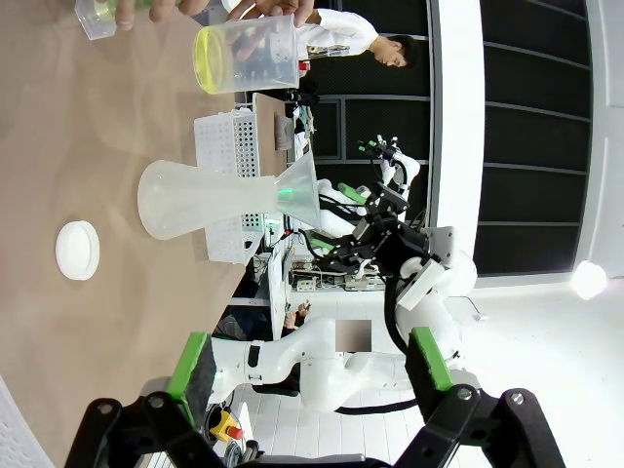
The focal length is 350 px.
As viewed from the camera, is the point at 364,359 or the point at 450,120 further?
the point at 450,120

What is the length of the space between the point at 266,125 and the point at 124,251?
1.657 m

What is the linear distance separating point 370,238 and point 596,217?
5866mm

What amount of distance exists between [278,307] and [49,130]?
2.056 m

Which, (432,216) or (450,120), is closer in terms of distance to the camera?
(450,120)

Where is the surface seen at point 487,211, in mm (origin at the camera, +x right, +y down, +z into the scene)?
(2501, -410, 4541)

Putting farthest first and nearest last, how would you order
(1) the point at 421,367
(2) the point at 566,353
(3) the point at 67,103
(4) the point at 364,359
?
1. (2) the point at 566,353
2. (4) the point at 364,359
3. (3) the point at 67,103
4. (1) the point at 421,367

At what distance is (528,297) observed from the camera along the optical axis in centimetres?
453.7

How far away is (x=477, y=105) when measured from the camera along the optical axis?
381.3 centimetres

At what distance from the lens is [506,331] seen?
3.879 meters

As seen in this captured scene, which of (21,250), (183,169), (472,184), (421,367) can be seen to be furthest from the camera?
(472,184)

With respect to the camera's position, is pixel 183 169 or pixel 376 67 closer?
pixel 183 169

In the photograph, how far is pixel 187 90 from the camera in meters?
0.530

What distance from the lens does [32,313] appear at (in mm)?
210

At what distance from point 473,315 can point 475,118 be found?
8.302ft

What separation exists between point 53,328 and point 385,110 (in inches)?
174.51

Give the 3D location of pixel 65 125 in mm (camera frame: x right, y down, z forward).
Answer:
(-217, -102, 248)

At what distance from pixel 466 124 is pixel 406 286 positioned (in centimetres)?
412.8

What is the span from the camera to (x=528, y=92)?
3.847 metres

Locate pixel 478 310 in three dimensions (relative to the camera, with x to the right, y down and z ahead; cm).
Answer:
(226.6, 95.1, 434.4)

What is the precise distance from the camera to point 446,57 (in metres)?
3.588

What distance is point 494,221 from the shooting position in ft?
15.119

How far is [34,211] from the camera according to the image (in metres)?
0.217
